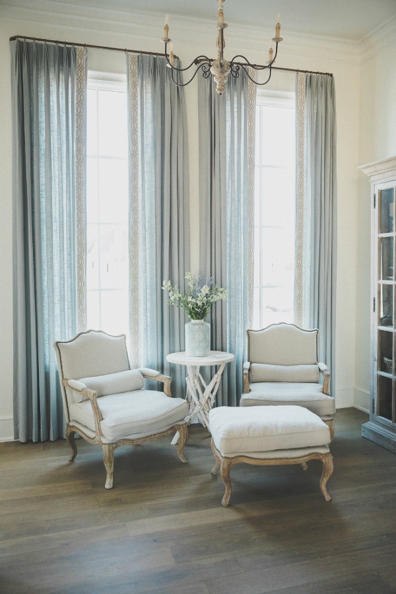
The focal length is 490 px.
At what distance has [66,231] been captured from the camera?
4160mm

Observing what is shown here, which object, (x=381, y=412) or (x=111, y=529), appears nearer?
(x=111, y=529)

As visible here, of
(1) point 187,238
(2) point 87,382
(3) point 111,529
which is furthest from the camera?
(1) point 187,238

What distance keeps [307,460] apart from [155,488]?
1.03m

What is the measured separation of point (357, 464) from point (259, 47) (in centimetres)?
382

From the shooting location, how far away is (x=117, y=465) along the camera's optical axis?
145 inches

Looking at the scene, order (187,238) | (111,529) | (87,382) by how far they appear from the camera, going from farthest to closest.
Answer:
(187,238) → (87,382) → (111,529)

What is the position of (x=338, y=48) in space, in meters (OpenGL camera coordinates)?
(1.41, 2.48, -4.87)

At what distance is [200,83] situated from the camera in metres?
4.45

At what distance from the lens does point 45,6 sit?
403 centimetres

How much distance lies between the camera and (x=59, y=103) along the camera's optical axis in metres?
4.07

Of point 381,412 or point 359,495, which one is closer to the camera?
point 359,495

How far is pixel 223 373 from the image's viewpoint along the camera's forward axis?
4.61 meters

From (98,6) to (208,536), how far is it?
13.6 ft

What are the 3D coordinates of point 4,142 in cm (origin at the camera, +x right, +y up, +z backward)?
(-161, 128, -404)

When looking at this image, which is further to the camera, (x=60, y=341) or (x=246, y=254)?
(x=246, y=254)

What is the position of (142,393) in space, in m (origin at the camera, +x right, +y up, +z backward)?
(-0.45, -0.78, -3.95)

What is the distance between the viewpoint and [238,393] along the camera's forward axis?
471 centimetres

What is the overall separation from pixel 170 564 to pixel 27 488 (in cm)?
133

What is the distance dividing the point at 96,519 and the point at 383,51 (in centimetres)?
471

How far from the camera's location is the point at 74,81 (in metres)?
4.11

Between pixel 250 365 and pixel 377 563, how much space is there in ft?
6.92

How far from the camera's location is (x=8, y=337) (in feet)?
13.6
